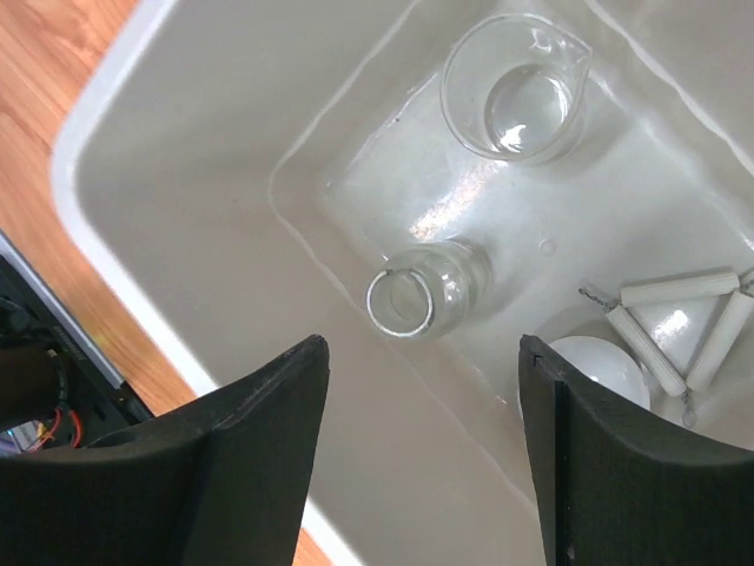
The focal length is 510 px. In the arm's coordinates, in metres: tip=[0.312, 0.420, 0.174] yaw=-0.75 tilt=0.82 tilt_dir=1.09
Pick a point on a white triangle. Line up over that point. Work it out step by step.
White triangle: pixel (679, 287)
Going straight down, the gripper lands at: (503, 292)
Error right in the picture ~ 0.090 m
Error up in the picture ~ 0.006 m
Picture right, in the arm's axes = (cos(yaw), sin(yaw)) = (cos(-0.75), sin(-0.75)) = (0.732, -0.682)
Picture up, in the arm's axes = (-sin(yaw), cos(yaw)) = (0.682, 0.732)
Move = error right * picture right + error up * picture up = 0.090 * (0.732, -0.682) + 0.006 * (0.682, 0.732) = (0.070, -0.057) m
Target = tip + move = (0.312, 0.420) + (0.070, -0.057) = (0.382, 0.363) m
Distance to move = sqrt(0.070**2 + (-0.057)**2) = 0.090 m
Already lined up (within 0.02 m)? 0.090 >= 0.02, so no
